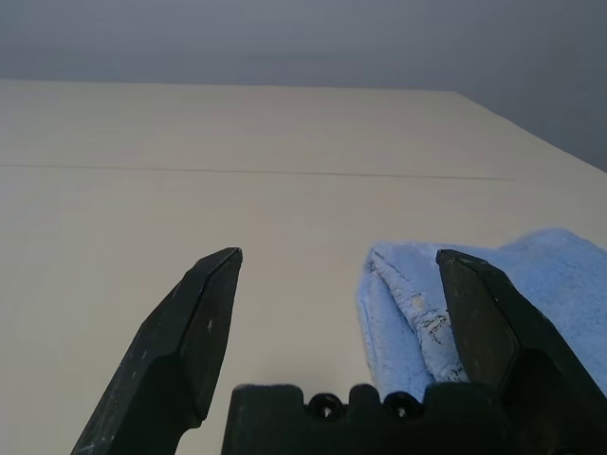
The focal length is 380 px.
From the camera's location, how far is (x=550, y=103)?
35.38 inches

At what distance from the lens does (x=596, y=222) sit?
328 mm

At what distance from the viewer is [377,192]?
37.3cm

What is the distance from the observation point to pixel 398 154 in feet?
1.561

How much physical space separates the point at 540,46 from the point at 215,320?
1.006 meters

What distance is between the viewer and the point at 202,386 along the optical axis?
0.292 feet

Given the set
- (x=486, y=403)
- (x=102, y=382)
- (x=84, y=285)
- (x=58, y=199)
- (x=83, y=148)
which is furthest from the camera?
(x=83, y=148)

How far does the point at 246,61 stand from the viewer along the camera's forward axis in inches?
31.66

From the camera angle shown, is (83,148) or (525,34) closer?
(83,148)

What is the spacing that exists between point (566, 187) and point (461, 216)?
162mm

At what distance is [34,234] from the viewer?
289 millimetres

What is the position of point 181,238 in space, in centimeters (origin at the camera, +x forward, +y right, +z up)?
(29.0, -9.1, -0.8)

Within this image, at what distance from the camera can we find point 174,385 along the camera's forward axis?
0.260 feet

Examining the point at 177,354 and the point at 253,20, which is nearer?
the point at 177,354

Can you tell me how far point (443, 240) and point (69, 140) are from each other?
483 mm

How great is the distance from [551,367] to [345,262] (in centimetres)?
19.4

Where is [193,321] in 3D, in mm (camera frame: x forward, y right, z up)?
(86, -24, -21)

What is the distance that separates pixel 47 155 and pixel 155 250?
0.915ft

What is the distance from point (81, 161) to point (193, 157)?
13.0 centimetres

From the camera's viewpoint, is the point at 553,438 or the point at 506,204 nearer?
the point at 553,438

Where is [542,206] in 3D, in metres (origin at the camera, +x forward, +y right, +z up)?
(0.355, 0.234, 0.022)

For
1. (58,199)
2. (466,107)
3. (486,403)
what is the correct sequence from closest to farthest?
(486,403), (58,199), (466,107)

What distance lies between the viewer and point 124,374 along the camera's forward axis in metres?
0.073
